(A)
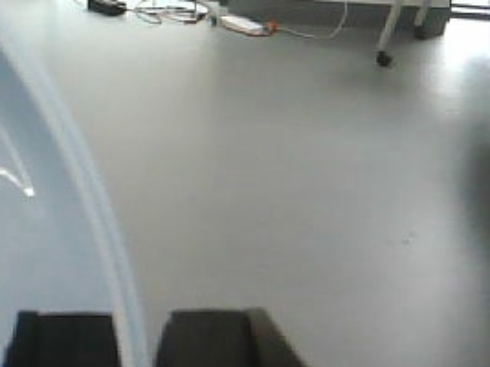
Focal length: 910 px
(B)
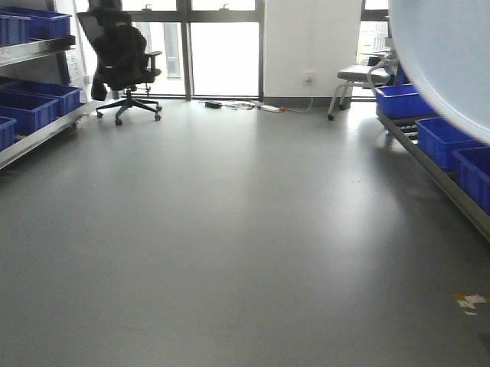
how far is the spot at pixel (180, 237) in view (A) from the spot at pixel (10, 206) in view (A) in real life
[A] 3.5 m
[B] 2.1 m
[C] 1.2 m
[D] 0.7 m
B
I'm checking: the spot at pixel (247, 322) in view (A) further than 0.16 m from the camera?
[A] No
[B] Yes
A
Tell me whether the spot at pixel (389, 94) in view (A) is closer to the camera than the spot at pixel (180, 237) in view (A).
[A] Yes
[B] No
B
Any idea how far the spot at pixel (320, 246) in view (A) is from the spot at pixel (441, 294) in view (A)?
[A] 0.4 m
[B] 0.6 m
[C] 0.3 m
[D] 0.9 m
C
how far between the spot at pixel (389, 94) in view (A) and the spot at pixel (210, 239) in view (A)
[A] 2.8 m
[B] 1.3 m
B
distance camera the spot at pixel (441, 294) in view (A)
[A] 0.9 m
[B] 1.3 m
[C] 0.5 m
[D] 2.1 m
D
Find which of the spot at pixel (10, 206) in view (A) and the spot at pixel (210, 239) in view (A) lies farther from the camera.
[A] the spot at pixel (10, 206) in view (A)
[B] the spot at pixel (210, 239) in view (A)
B
